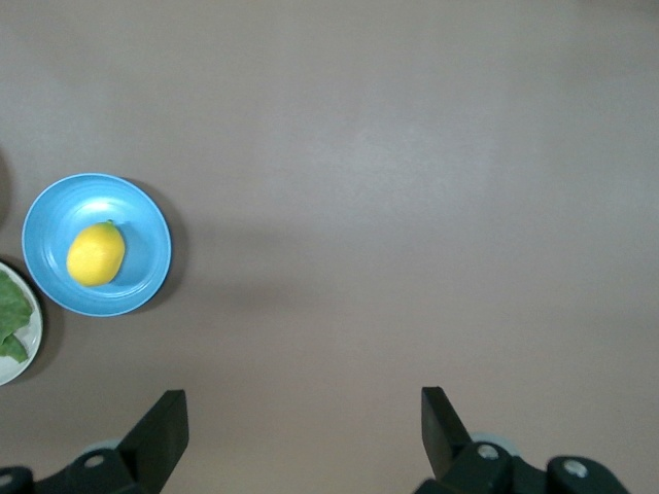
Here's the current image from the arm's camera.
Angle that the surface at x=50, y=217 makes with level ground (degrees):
21
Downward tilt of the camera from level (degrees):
83
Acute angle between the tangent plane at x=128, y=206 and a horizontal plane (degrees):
5
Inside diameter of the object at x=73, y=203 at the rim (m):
0.19
